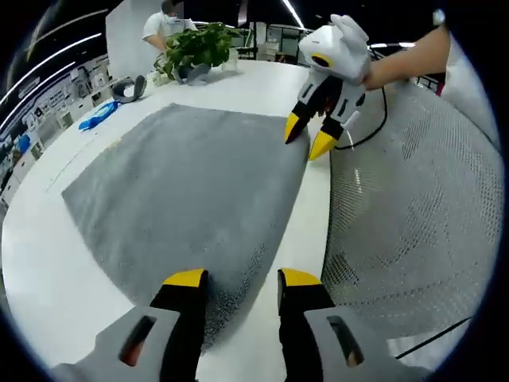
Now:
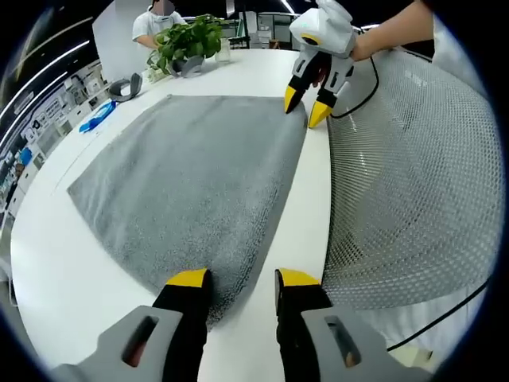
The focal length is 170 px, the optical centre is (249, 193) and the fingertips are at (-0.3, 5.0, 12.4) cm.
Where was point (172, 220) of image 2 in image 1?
[171, 240]
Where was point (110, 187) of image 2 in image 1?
[107, 195]
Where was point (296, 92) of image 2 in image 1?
[299, 120]
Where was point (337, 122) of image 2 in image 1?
[341, 152]
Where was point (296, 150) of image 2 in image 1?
[296, 181]
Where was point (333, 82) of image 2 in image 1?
[341, 110]
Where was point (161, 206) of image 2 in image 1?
[160, 223]
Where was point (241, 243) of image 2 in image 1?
[240, 262]
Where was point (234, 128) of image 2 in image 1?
[236, 148]
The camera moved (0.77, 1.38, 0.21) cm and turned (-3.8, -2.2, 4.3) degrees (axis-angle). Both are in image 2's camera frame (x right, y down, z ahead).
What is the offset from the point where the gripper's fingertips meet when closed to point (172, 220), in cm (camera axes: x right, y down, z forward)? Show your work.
Match in image 1: (171, 240)
Lens distortion: too large to triangulate
Estimated depth ≈ 15.2 cm
Right of the camera ≈ -7.5 cm
Down from the camera ≈ 2.7 cm
From the fingertips = (right, down, depth) - fingertips = (-7.5, 2.7, 15.2) - (-0.3, 5.0, 12.4) = (-7.2, -2.3, 2.8) cm
Between the fingers? no
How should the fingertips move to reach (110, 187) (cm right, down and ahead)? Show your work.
Match in image 1: (107, 195)
Lens distortion: too large to triangulate
Estimated depth ≈ 18.7 cm
Right of the camera ≈ -20.4 cm
Down from the camera ≈ -0.9 cm
From the fingertips = (right, down, depth) - fingertips = (-20.4, -0.9, 18.7) - (-0.3, 5.0, 12.4) = (-20.1, -5.9, 6.3) cm
Between the fingers? no
